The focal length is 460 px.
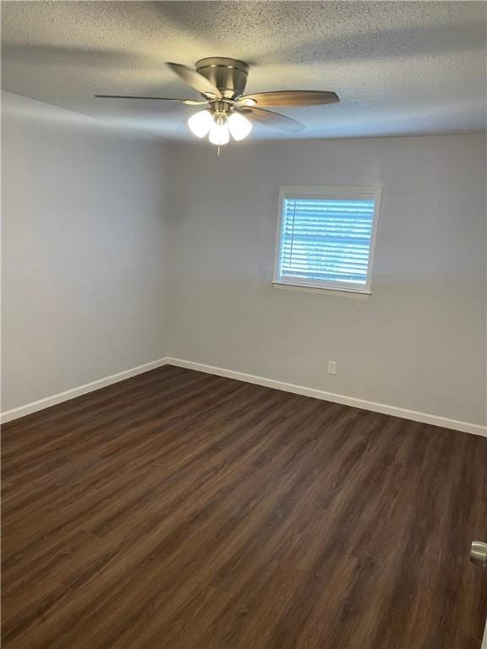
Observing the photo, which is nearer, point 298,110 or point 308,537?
point 308,537

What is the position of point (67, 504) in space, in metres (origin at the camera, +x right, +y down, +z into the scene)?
(-1.00, 1.02, 2.61)

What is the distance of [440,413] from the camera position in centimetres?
402

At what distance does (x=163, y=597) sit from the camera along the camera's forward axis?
6.62 ft

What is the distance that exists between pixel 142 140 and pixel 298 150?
4.92 feet

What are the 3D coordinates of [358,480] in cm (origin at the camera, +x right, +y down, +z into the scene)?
(76, 104, 308)

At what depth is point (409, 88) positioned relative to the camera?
8.00 feet

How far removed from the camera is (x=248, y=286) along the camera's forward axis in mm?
4750

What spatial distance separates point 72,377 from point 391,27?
355 centimetres

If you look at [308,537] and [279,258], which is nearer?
[308,537]

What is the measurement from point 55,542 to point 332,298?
300 centimetres

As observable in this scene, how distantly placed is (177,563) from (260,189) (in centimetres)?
342

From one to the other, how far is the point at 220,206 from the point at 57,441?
8.99ft

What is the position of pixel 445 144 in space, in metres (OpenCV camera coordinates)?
(1.61, -1.44, 3.70)

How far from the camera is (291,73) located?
2357 mm

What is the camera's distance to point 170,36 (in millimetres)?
1933

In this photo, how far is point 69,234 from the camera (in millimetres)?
3842

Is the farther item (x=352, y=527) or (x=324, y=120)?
(x=324, y=120)

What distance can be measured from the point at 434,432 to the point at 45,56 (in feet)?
12.4

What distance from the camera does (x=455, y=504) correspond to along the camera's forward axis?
9.39 feet

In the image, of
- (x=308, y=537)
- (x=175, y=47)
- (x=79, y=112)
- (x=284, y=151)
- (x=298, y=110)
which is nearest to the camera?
(x=175, y=47)

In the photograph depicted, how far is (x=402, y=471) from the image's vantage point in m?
3.23

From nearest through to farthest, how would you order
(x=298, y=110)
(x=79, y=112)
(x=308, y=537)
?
(x=308, y=537) → (x=298, y=110) → (x=79, y=112)
